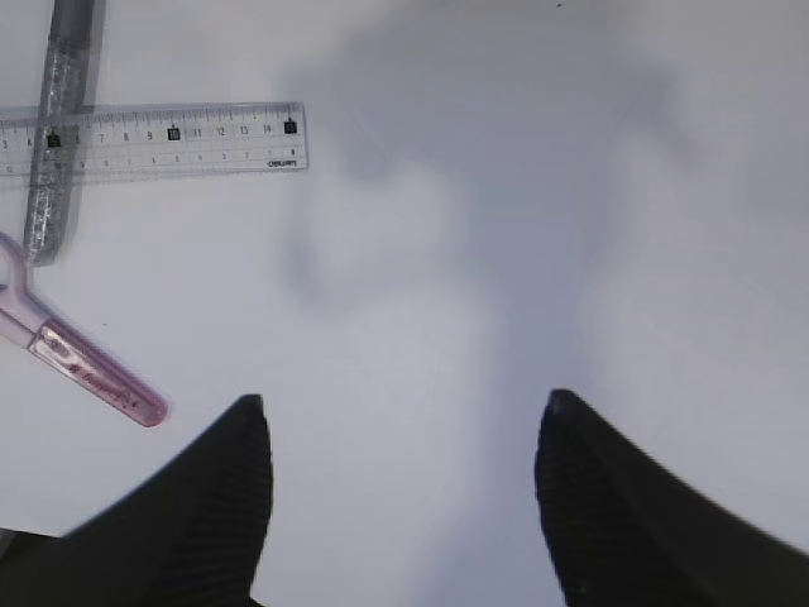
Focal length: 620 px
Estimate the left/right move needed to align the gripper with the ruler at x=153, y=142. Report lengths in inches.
left by 4.2 in
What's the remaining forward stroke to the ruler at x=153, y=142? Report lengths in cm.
18.1 cm
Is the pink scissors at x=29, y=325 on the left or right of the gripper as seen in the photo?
left
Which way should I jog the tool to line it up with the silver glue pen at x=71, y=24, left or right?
left
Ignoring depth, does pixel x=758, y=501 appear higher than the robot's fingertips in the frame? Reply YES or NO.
NO
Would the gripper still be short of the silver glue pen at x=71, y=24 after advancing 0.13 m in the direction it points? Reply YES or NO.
YES
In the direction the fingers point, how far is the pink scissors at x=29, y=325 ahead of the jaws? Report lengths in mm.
162 mm
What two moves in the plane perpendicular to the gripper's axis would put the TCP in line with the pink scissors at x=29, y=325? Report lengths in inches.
left by 6.7 in; down by 2.6 in
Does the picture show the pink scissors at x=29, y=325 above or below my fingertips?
above
